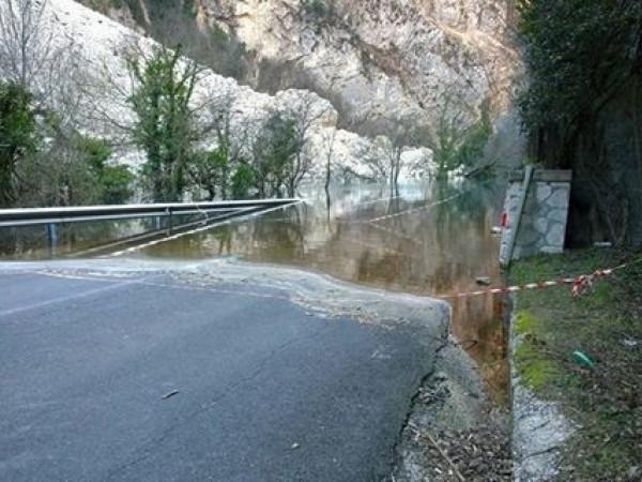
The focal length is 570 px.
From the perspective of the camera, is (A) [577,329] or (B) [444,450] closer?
(B) [444,450]

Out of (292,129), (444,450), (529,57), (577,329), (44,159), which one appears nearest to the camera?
(444,450)

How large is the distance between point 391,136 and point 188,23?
77.6ft

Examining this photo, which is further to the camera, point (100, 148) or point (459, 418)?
point (100, 148)

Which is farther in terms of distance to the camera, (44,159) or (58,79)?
(58,79)

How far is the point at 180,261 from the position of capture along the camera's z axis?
10.4 m

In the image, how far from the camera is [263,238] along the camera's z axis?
615 inches

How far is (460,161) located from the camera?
6238cm

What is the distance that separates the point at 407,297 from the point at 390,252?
557cm

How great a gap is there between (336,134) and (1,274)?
179 ft

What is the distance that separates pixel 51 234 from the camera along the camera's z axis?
37.7ft

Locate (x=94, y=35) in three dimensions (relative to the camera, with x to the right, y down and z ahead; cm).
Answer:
(-1673, -1519, 4313)

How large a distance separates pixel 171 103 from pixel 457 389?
21.2m

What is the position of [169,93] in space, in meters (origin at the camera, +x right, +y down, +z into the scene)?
(-6.13, -5.98, 23.48)

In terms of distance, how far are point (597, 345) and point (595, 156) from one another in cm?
773

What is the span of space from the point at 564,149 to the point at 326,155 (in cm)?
4362

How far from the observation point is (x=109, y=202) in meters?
20.3

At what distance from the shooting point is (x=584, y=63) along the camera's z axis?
967 centimetres

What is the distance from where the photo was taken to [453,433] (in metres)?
3.98

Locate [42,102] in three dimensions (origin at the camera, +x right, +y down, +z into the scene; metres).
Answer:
(-10.44, -5.20, 21.94)

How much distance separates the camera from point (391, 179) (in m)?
61.2

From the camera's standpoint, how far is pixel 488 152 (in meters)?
57.7

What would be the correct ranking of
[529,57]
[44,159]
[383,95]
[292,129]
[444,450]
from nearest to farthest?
[444,450] < [529,57] < [44,159] < [292,129] < [383,95]
